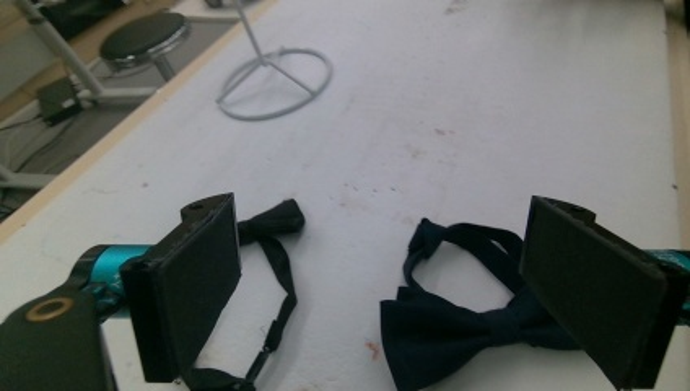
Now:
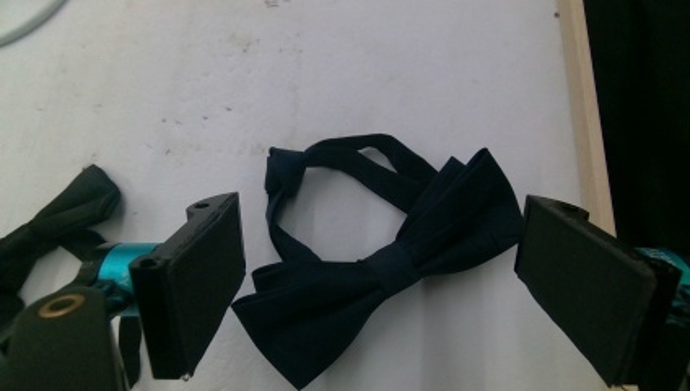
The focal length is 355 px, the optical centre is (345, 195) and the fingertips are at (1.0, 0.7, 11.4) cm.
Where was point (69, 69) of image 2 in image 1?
[294, 140]
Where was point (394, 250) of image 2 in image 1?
[504, 311]
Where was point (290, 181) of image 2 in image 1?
[432, 245]
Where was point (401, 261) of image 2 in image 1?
[509, 319]
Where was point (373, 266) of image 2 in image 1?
[485, 317]
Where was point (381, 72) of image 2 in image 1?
[513, 192]
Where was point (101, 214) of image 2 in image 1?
[293, 227]
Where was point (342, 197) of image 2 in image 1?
[465, 271]
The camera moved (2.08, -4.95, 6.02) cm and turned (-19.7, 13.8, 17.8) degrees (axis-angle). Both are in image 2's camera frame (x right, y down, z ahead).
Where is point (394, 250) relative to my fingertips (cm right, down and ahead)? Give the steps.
Same point in image 1: (504, 311)
Lens distortion: small
Without the rotation = (504, 311) rotated by (19.7, -13.8, -17.8) degrees = (414, 147)
Shift in y = 147 - 250 = -103 px
Pixels from centre = 147 - 195 = -48 px
Depth = (focal length × move down - pixels from centre × move ahead) / shift = (355 × (-4.95) - (-48) × 6.02) / (-103) = (-1757.25 - (-288.96)) / (-103) = -1468.29 / (-103) = 14.3 cm
Right of the camera = (x - centre x) × depth / focal length = (394 - 345) × 14.3 / 355 = 2.0 cm
Down from the camera = (y - centre y) × depth / focal length = (250 - 195) × 14.3 / 355 = 2.2 cm
Offset = (right, down, depth) - fingertips = (2.0, 2.2, 14.3) - (1.0, 0.7, 11.4) = (1.0, 1.5, 2.9) cm
Between the fingers? no
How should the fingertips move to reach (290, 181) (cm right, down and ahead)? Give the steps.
Same point in image 1: (432, 245)
Lens distortion: small
Without the rotation = (432, 245) rotated by (19.7, -13.8, -17.8) degrees = (338, 108)
Shift in y = 108 - 181 = -73 px
Pixels from centre = 108 - 195 = -87 px
Depth = (focal length × move down - pixels from centre × move ahead) / shift = (355 × (-4.95) - (-87) × 6.02) / (-73) = (-1757.25 - (-523.74)) / (-73) = -1233.51 / (-73) = 16.9 cm
Right of the camera = (x - centre x) × depth / focal length = (290 - 345) × 16.9 / 355 = -2.6 cm
Down from the camera = (y - centre y) × depth / focal length = (181 - 195) × 16.9 / 355 = -0.7 cm
Offset = (right, down, depth) - fingertips = (-2.6, -0.7, 16.9) - (1.0, 0.7, 11.4) = (-3.6, -1.4, 5.5) cm
Between the fingers? no
